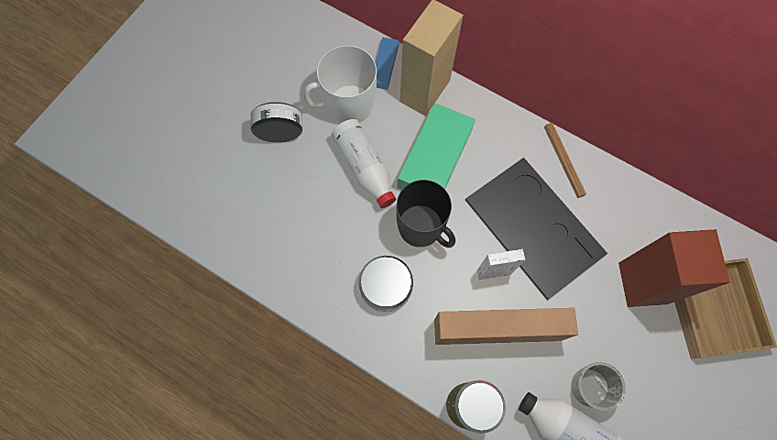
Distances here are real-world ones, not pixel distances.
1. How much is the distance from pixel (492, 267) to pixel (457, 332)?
Around 0.109 meters
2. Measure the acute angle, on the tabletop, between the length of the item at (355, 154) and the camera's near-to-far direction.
Around 30 deg
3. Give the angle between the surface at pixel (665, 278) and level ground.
Around 90 deg
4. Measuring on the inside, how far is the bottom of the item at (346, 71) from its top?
Around 0.106 meters
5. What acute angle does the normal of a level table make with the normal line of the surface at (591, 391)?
Around 0 deg
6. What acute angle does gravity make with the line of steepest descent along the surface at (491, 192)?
Around 90 deg
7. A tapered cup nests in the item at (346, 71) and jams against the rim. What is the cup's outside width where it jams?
Around 0.093 meters
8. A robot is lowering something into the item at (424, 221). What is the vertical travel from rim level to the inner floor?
Around 0.101 meters
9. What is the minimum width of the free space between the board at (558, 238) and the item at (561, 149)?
Around 0.028 meters
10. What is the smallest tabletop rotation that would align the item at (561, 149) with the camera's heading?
Around 20 deg
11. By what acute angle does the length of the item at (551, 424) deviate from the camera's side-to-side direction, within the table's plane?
Around 33 deg
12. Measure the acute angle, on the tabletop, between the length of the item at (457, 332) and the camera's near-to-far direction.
Around 87 deg
